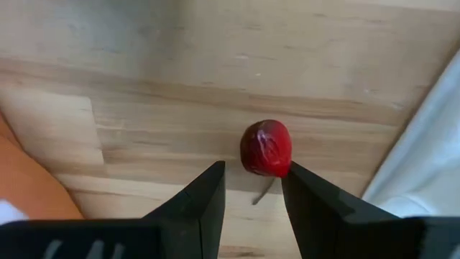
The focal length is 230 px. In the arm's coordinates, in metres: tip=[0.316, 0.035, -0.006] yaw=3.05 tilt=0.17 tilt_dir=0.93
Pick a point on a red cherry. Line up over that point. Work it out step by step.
Red cherry: pixel (266, 148)
Where the gripper would land: (257, 169)
Gap right in the picture: about 0.002 m
Gap up in the picture: about 0.017 m
Picture right, in the arm's axes = (cos(yaw), sin(yaw)) = (cos(3.05), sin(3.05)) = (-0.996, 0.091)
Picture up, in the arm's axes = (-sin(yaw), cos(yaw)) = (-0.091, -0.996)
Move = gap right * picture right + gap up * picture up = 0.002 * (-0.996, 0.091) + 0.017 * (-0.091, -0.996) = (-0.004, -0.017) m
New position = tip + move = (0.316, 0.035) + (-0.004, -0.017) = (0.312, 0.018) m
Length of the move = sqrt((-0.004)^2 + (-0.017)^2) = 0.017 m
Lined up to begin with (within 0.02 m)? 0.017 < 0.02, so yes
